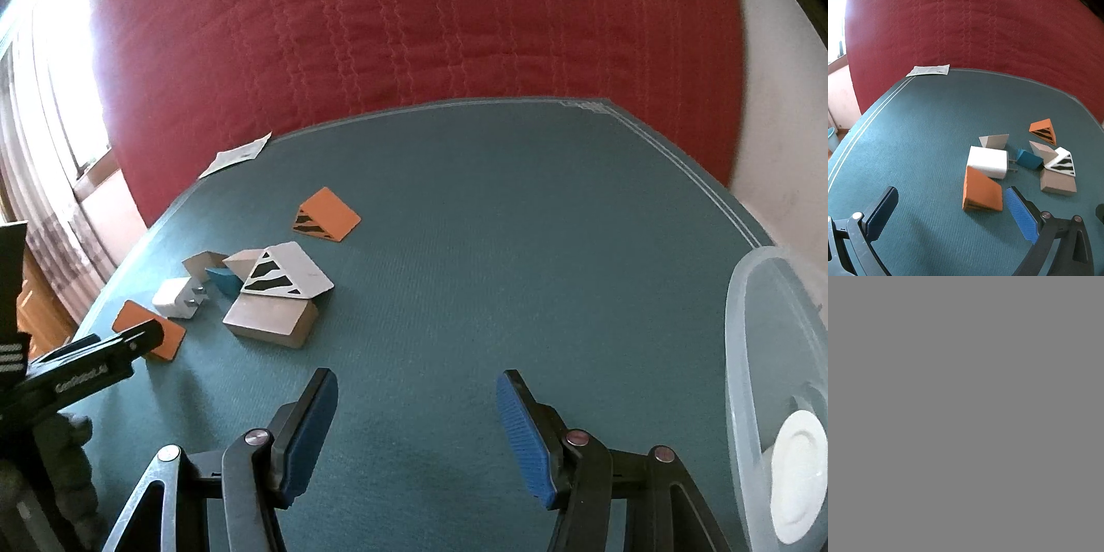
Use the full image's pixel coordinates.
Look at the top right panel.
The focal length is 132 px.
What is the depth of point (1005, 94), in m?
0.307
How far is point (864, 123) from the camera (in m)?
0.237
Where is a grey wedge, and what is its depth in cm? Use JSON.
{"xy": [994, 141], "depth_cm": 17.1}
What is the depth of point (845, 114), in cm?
107.8
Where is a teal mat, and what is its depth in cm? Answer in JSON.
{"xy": [920, 127], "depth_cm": 21.8}
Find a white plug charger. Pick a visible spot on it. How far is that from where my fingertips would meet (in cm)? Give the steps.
Where the fingertips would meet: pixel (952, 181), depth ~ 13.1 cm
White plug charger: pixel (986, 162), depth ~ 14.1 cm
Forward = object depth - fingertip depth = 14.1 - 13.1 = 1.0 cm
Right of the fingertips ~ 3.8 cm
Down from the fingertips ~ -1.8 cm
Total distance = sqrt(forward**2 + right**2 + down**2) = sqrt(1.0**2 + 3.8**2 + (-1.8)**2) = 4.3 cm
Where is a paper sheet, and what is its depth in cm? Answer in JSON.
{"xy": [928, 70], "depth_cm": 43.6}
